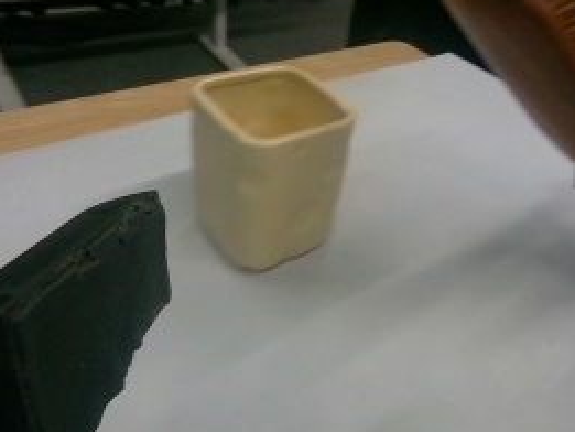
Operator: In the photo, is the cup further right or further left than the hairbrush?
A: right
B: left
Robot: B
Operator: Based on the photo, is the cup narrow enough to grip with fingers that open to 2 in?
A: Yes
B: No
Robot: B
Operator: To get the cup onto the hairbrush, is the required image direction down or up?
A: down
B: up
Robot: B
